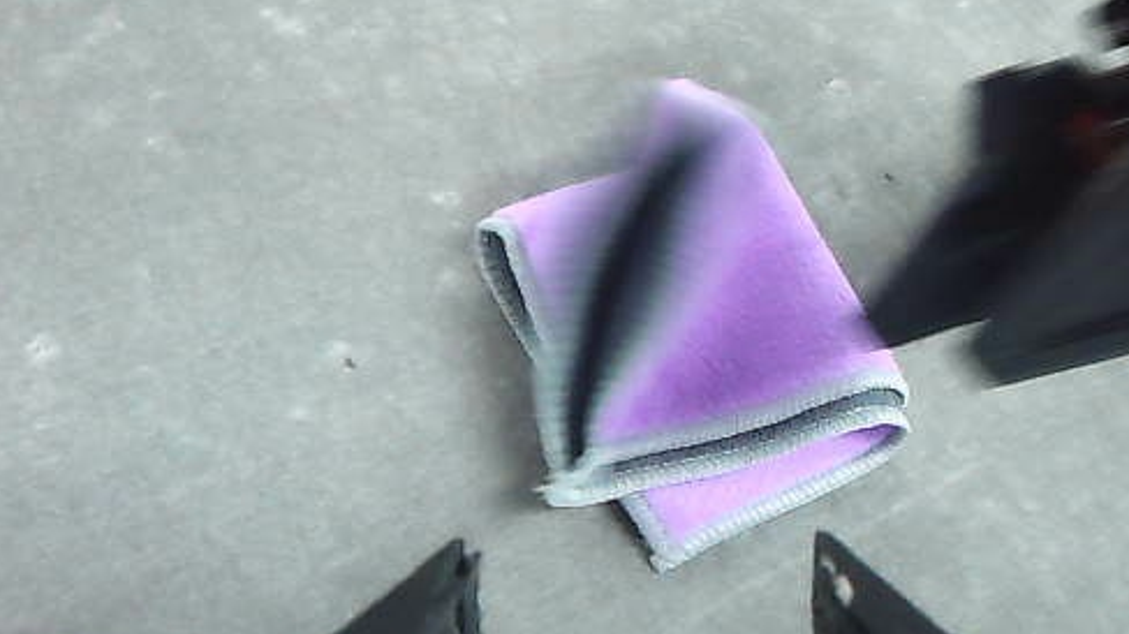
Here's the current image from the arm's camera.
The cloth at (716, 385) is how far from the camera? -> 31.7 centimetres.
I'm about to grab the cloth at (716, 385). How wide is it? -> 11.0 centimetres, roughly.
